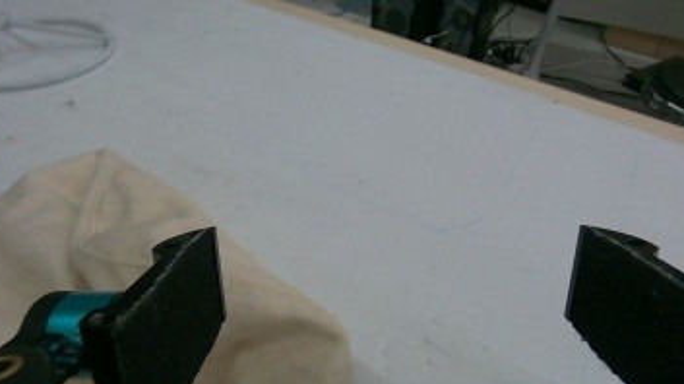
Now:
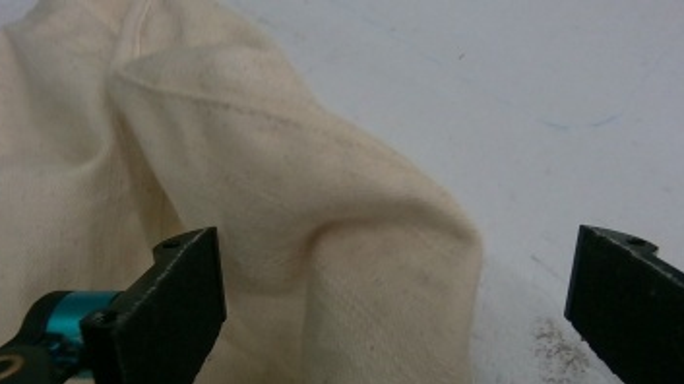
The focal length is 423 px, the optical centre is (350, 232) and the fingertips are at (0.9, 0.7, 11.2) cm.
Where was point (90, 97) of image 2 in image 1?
[56, 263]
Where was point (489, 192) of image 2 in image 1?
[387, 290]
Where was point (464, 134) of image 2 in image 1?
[365, 245]
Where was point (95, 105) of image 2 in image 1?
[60, 269]
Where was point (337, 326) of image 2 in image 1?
out of view
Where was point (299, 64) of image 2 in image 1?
[229, 204]
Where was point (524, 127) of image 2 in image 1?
[412, 233]
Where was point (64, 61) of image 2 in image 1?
[34, 235]
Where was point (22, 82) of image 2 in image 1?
out of view
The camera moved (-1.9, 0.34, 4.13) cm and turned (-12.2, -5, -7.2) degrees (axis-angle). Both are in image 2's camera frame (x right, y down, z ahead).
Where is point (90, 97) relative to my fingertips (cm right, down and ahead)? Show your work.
In image 1: (56, 263)
Lens distortion: small
With the camera's turn undone = (56, 263) rotated by (12.2, 5, 7.2) degrees = (108, 140)
Shift in y = 140 - 97 = 43 px
Pixels from centre = 140 - 232 = -92 px
Depth = (focal length · move down - pixels from centre · move ahead) / shift = (423 · 0.34 - (-92) · 4.13) / 43 = (143.82 - (-379.96)) / 43 = 523.78 / 43 = 12.2 cm
Right of the camera = (x - centre x) · depth / focal length = (90 - 350) · 12.2 / 423 = -7.5 cm
Down from the camera = (y - centre y) · depth / focal length = (97 - 232) · 12.2 / 423 = -3.9 cm
Offset = (right, down, depth) - fingertips = (-7.5, -3.9, 12.2) - (0.9, 0.7, 11.2) = (-8.4, -4.6, 1.0) cm
Is that point where the fingertips would close? no
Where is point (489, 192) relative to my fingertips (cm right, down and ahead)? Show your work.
In image 1: (387, 290)
Lens distortion: small
With the camera's turn undone = (387, 290) rotated by (12.2, 5, 7.2) degrees = (422, 206)
Shift in x = 422 - 489 = -67 px
Pixels from centre = 422 - 350 = 72 px
Depth = (focal length · move right - pixels from centre · move ahead) / shift = (423 · (-1.9) - 72 · 4.13) / (-67) = (-803.7 - 297.36) / (-67) = -1101.06 / (-67) = 16.4 cm
Right of the camera = (x - centre x) · depth / focal length = (489 - 350) · 16.4 / 423 = 5.4 cm
Down from the camera = (y - centre y) · depth / focal length = (192 - 232) · 16.4 / 423 = -1.6 cm
Offset = (right, down, depth) - fingertips = (5.4, -1.6, 16.4) - (0.9, 0.7, 11.2) = (4.5, -2.3, 5.2) cm
Is that point where the fingertips would close? no
